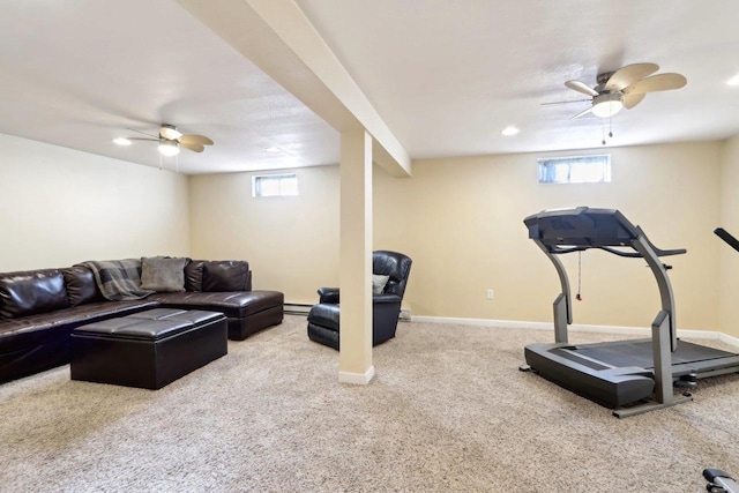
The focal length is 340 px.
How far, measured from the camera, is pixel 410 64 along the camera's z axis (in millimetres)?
2164

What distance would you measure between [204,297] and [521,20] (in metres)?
4.24

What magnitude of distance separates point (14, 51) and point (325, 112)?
1.82 meters

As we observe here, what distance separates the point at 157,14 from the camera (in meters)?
1.67

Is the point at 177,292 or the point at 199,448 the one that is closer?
the point at 199,448

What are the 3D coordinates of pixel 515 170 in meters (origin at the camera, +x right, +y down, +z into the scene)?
(1.93, -1.01, 4.50)

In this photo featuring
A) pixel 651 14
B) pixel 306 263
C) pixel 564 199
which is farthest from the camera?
pixel 306 263

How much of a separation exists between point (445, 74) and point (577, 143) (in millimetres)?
2572

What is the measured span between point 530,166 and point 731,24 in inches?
106

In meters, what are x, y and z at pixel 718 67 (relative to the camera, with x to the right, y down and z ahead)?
(2.29, -1.17, 2.23)

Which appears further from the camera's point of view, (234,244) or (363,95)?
(234,244)

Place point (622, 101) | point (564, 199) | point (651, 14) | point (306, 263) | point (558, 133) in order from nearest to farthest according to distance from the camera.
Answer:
1. point (651, 14)
2. point (622, 101)
3. point (558, 133)
4. point (564, 199)
5. point (306, 263)

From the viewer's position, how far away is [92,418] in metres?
2.22

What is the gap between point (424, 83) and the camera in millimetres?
2438

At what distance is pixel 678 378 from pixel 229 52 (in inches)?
153

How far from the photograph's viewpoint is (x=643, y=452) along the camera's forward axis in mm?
1874

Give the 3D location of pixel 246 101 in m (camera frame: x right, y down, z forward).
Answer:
(-0.99, -1.17, 2.73)

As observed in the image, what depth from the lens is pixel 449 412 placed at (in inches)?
90.4

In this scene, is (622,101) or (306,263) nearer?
(622,101)

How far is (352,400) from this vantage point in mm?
2473

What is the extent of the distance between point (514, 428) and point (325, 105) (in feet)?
7.71

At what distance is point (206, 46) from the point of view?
195cm

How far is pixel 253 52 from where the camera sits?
1.57m
